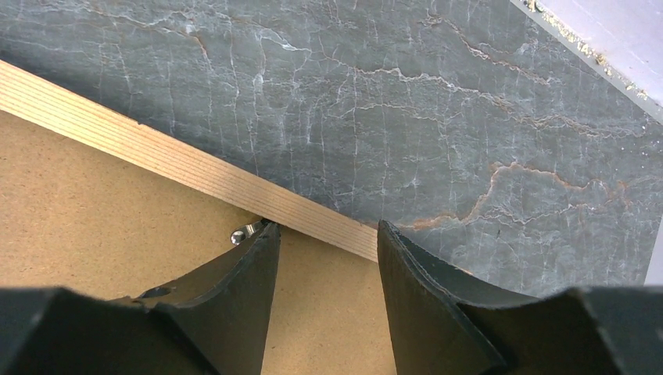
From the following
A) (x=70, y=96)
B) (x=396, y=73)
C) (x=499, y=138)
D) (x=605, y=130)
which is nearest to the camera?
(x=70, y=96)

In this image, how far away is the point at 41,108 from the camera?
115 mm

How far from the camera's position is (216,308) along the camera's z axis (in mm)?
68

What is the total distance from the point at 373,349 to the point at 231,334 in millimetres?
130

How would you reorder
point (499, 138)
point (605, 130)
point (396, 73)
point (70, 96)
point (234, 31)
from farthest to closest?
1. point (605, 130)
2. point (499, 138)
3. point (396, 73)
4. point (234, 31)
5. point (70, 96)

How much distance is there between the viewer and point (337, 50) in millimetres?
171

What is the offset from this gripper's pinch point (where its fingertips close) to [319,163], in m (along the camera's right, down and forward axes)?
(-0.004, -0.030, 0.022)

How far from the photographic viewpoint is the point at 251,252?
10.2cm

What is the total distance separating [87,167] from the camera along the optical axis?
13.0cm

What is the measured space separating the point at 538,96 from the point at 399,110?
0.114m

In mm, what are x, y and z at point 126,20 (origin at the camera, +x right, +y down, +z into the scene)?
(-82, -68, 135)

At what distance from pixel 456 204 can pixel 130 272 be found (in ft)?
0.578

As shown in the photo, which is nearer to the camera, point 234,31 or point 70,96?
point 70,96

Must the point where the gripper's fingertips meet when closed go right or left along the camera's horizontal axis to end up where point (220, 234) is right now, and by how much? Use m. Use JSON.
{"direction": "left", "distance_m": 0.048}

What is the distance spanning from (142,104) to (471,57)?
183 mm

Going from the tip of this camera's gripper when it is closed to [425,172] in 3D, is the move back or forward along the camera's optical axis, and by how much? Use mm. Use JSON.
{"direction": "forward", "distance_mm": 47}

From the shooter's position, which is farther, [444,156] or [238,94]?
[444,156]

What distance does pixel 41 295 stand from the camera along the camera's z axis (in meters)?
0.033

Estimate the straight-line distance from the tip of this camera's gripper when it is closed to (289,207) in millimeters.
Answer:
20

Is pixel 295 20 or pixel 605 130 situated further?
pixel 605 130

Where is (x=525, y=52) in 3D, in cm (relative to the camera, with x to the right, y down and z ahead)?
(13.0, -9.1, 22.3)

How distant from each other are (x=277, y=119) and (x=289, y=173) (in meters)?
0.027

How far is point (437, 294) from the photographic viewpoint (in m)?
0.070

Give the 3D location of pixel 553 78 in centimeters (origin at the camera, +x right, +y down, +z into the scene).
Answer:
(15.7, -7.8, 23.5)

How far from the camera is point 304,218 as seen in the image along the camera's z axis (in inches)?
6.24

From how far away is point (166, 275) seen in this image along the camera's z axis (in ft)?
0.474
